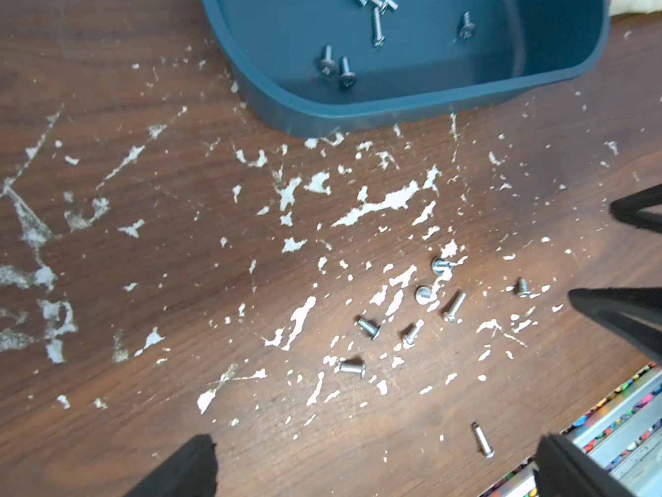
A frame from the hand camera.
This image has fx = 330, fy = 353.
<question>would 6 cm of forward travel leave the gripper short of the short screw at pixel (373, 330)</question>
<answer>yes</answer>
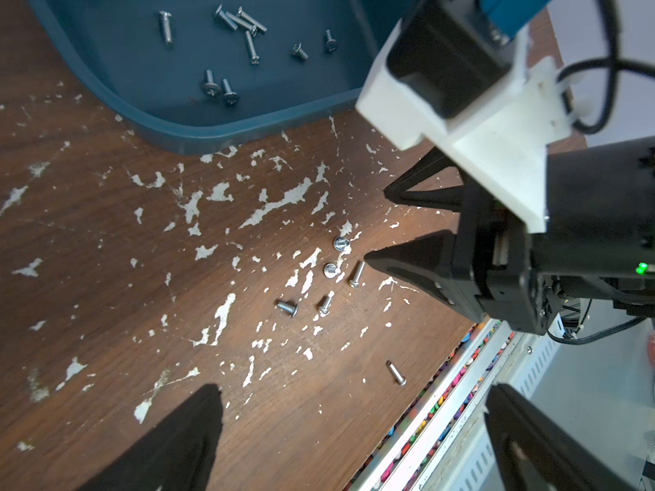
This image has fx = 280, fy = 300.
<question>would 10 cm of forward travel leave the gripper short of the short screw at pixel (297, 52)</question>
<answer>yes</answer>
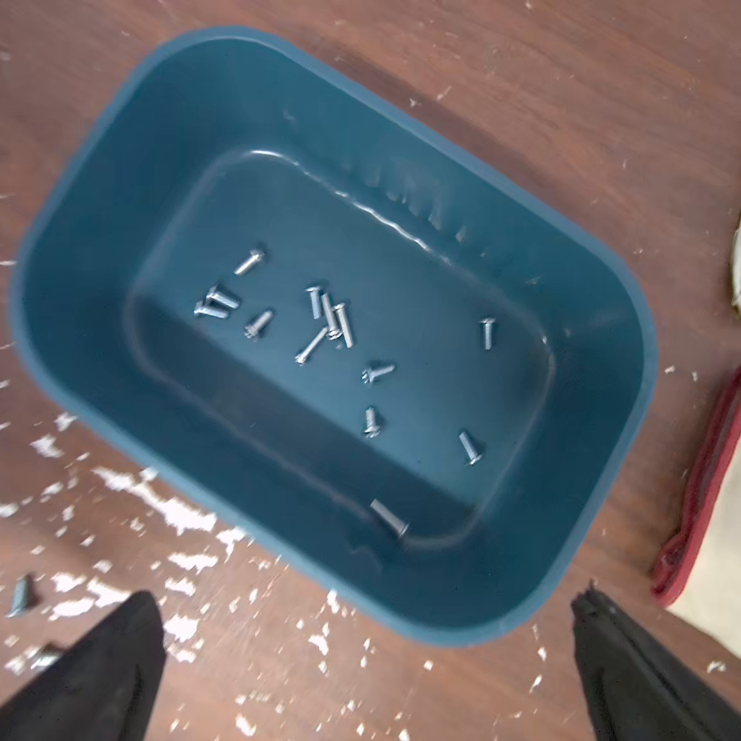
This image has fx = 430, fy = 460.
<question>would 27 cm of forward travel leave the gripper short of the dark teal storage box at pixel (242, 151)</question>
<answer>no</answer>
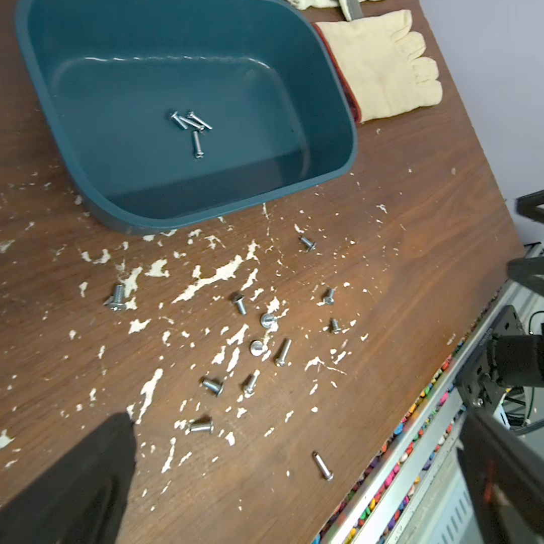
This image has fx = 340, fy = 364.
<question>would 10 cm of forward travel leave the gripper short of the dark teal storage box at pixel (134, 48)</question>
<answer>yes</answer>
